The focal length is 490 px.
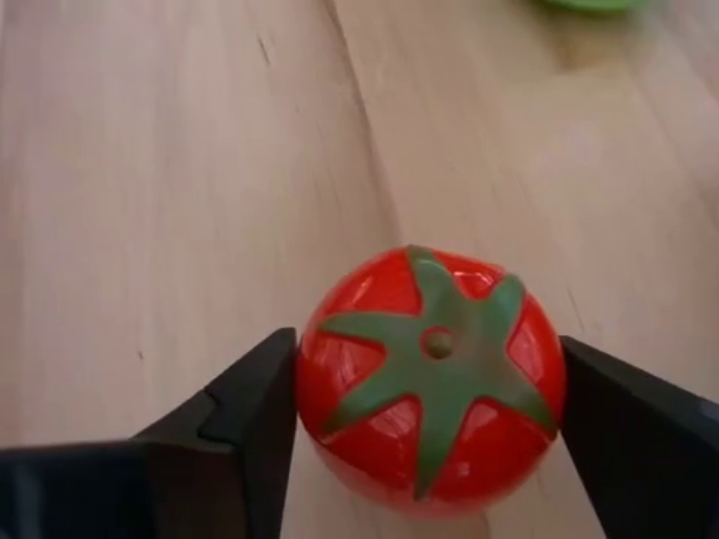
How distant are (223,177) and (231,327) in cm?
5.5

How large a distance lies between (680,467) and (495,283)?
42 mm

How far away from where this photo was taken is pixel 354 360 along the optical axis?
8.7cm

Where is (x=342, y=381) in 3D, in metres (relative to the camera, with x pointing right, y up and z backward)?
(-0.003, -0.020, -0.086)

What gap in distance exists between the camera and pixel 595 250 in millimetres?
144

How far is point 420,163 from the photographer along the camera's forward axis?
16.4 cm

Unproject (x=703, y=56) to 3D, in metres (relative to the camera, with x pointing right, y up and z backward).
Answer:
(0.121, 0.075, -0.165)

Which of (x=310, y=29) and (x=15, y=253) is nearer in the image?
(x=15, y=253)

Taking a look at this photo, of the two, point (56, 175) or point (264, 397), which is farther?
point (56, 175)

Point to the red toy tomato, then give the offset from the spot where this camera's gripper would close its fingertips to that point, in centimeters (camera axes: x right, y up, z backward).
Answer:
(430, 376), offset (-0.3, 0.1, 2.5)

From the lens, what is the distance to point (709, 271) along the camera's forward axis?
0.451 ft

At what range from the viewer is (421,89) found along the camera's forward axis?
0.175m

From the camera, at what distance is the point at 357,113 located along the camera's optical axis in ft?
0.574

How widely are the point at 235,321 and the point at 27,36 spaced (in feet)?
0.540

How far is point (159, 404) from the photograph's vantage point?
0.145m

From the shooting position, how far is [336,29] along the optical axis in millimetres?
191

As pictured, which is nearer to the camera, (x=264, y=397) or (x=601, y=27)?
(x=264, y=397)

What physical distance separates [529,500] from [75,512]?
115mm
